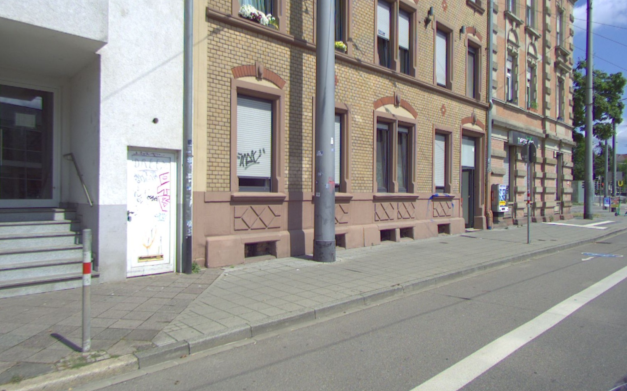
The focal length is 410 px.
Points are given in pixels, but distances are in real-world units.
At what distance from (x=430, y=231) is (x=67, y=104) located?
10.2 meters

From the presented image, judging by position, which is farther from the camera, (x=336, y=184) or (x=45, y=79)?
(x=336, y=184)

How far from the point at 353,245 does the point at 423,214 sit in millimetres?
3465

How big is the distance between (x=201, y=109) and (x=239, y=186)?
1.67 metres

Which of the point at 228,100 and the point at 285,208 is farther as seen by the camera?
the point at 285,208

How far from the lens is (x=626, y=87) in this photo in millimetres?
29663

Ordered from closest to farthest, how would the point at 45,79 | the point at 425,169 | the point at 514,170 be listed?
the point at 45,79 < the point at 425,169 < the point at 514,170

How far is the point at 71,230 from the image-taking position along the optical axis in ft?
21.5

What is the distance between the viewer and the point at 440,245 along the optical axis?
36.1 feet

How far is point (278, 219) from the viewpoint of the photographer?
28.4 ft

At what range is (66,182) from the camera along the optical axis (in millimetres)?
7393

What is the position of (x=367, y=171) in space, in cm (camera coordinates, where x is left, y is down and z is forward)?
(-138, -59, 1080)

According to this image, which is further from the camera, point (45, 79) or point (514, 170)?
point (514, 170)

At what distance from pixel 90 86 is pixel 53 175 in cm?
195

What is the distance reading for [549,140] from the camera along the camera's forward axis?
2042cm

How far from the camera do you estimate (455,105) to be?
1409 centimetres

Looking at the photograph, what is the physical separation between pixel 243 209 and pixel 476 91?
37.1 feet

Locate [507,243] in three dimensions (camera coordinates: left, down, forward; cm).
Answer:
(-542, 130, 1198)

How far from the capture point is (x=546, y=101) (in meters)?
20.3

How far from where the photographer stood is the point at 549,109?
20.4 m

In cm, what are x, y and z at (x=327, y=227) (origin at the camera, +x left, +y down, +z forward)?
(-28, 62, 838)

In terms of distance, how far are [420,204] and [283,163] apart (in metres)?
5.57

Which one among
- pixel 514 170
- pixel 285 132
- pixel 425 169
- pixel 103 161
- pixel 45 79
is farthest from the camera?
pixel 514 170
